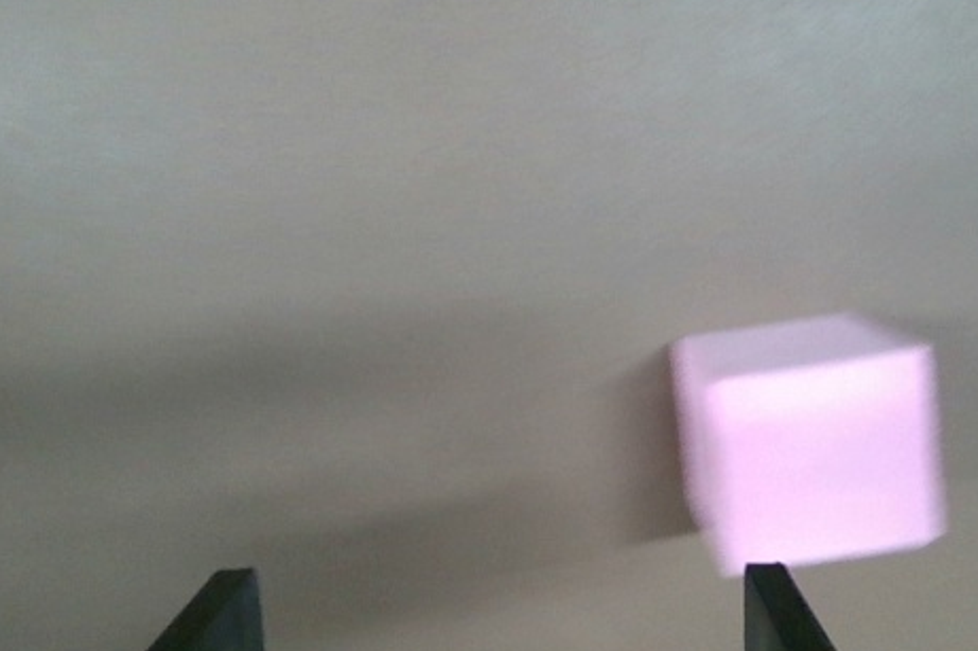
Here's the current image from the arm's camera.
The lateral shift required before the jaws line up with the pink block is 80 mm to the right.
